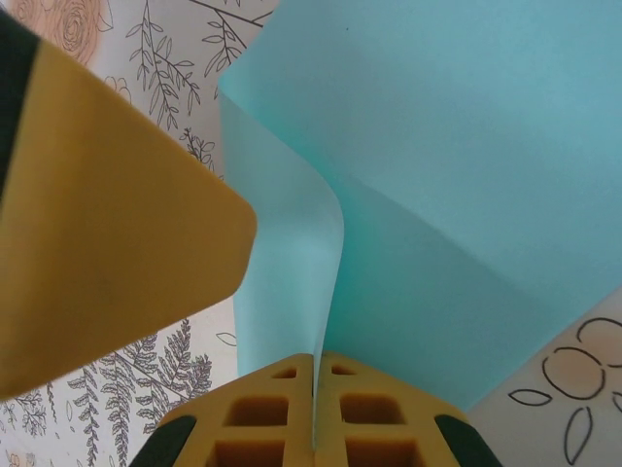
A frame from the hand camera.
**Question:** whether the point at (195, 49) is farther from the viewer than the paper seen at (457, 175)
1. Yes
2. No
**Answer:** 1

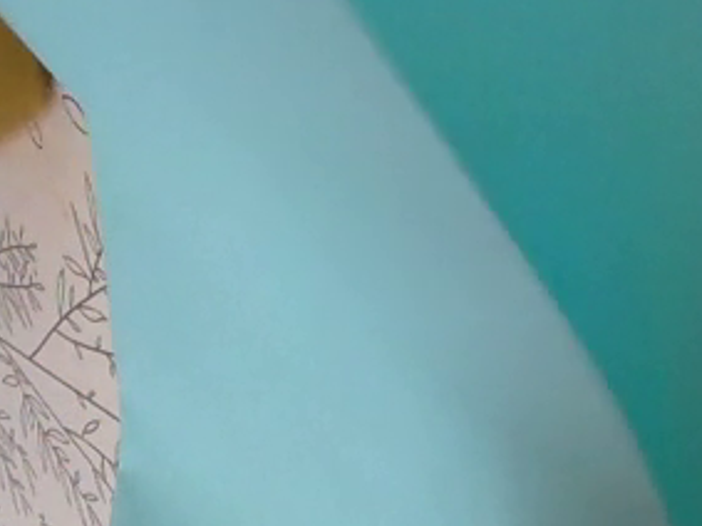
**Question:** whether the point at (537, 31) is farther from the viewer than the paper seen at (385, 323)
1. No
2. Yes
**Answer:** 1

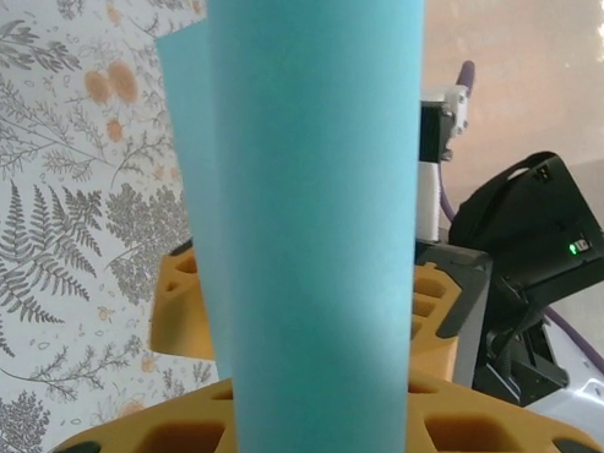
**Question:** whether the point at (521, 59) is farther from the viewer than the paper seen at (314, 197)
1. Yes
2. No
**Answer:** 1

